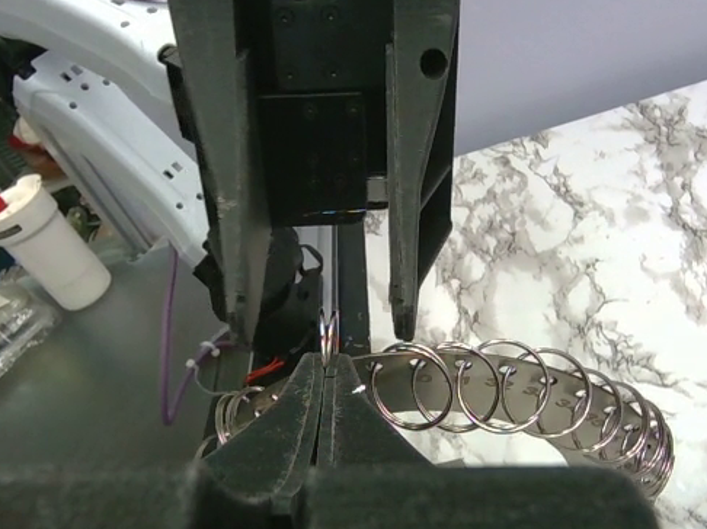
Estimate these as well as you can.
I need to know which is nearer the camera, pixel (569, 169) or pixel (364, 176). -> pixel (364, 176)
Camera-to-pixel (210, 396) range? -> about 559 mm
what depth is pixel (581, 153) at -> about 651 mm
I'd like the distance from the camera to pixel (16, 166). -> about 2334 mm
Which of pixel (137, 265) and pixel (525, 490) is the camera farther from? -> pixel (137, 265)
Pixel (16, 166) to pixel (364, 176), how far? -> about 2560 mm
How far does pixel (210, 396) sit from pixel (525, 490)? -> about 561 mm
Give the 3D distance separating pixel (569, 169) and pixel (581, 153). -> about 32 mm
